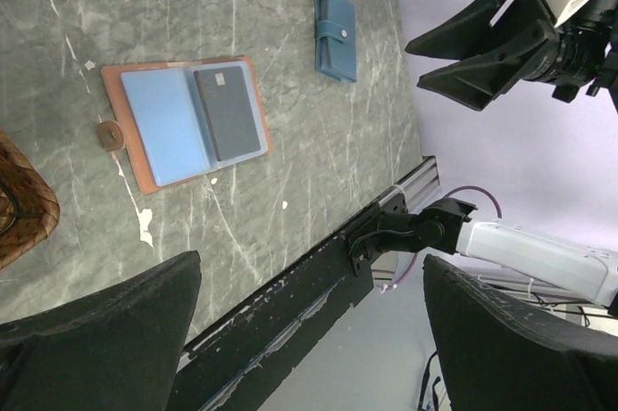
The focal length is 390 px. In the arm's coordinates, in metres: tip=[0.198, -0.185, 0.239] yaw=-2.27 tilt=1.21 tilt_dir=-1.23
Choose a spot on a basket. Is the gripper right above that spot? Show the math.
Basket: at (2, 198)
Where the gripper would land: (71, 246)
Gap right in the picture: about -0.044 m
Gap up in the picture: about 0.032 m
Picture right, in the arm's axes = (cos(yaw), sin(yaw)) = (cos(-2.27), sin(-2.27)) = (-0.644, -0.765)
Picture up, in the arm's axes = (-sin(yaw), cos(yaw)) = (0.765, -0.644)
Move = gap right * picture right + gap up * picture up = -0.044 * (-0.644, -0.765) + 0.032 * (0.765, -0.644) = (0.053, 0.013) m
Goal = tip + move = (0.198, -0.185) + (0.053, 0.013) = (0.251, -0.172) m
Length of the move = sqrt(0.053^2 + 0.013^2) = 0.055 m
Lined up (within 0.02 m)? 0.055 >= 0.02, so no
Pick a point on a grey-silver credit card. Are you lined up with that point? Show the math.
Grey-silver credit card: at (222, 91)
Where the gripper would land: (71, 246)
Gap right in the picture: about 0.115 m
Gap up in the picture: about 0.149 m
Picture right, in the arm's axes = (cos(yaw), sin(yaw)) = (cos(-2.27), sin(-2.27)) = (-0.644, -0.765)
Picture up, in the arm's axes = (-sin(yaw), cos(yaw)) = (0.765, -0.644)
Move = gap right * picture right + gap up * picture up = 0.115 * (-0.644, -0.765) + 0.149 * (0.765, -0.644) = (0.040, -0.184) m
Goal = tip + move = (0.198, -0.185) + (0.040, -0.184) = (0.238, -0.369) m
Length of the move = sqrt(0.040^2 + (-0.184)^2) = 0.188 m
Lined up (within 0.02 m)? 0.188 >= 0.02, so no
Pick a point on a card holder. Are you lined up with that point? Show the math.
Card holder: at (336, 39)
Where the gripper would land: (71, 246)
Gap right in the picture: about 0.287 m
Gap up in the picture: about 0.271 m
Picture right, in the arm's axes = (cos(yaw), sin(yaw)) = (cos(-2.27), sin(-2.27)) = (-0.644, -0.765)
Picture up, in the arm's axes = (-sin(yaw), cos(yaw)) = (0.765, -0.644)
Move = gap right * picture right + gap up * picture up = 0.287 * (-0.644, -0.765) + 0.271 * (0.765, -0.644) = (0.022, -0.394) m
Goal = tip + move = (0.198, -0.185) + (0.022, -0.394) = (0.220, -0.579) m
Length of the move = sqrt(0.022^2 + (-0.394)^2) = 0.395 m
Lined up (within 0.02 m)? 0.395 >= 0.02, so no
